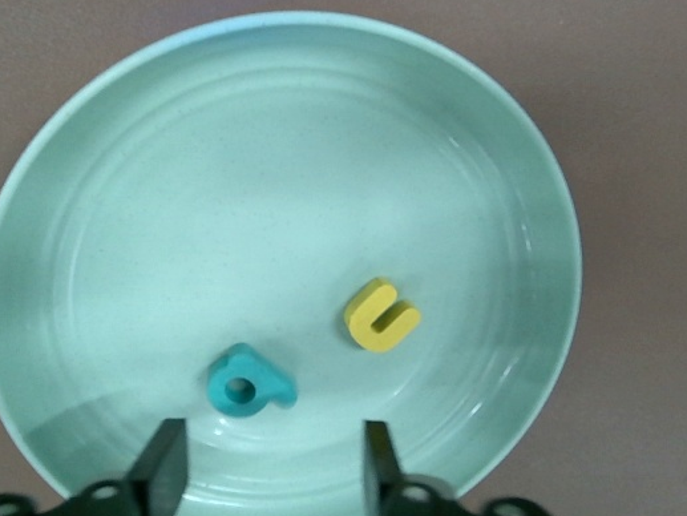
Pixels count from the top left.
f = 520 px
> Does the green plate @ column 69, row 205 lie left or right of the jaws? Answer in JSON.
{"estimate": "left"}
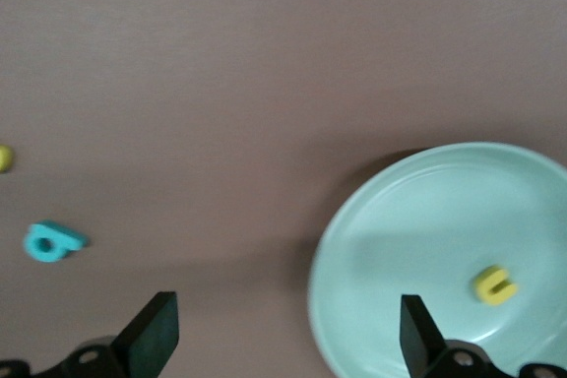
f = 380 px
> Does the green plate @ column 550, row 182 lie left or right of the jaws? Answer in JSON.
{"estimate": "right"}
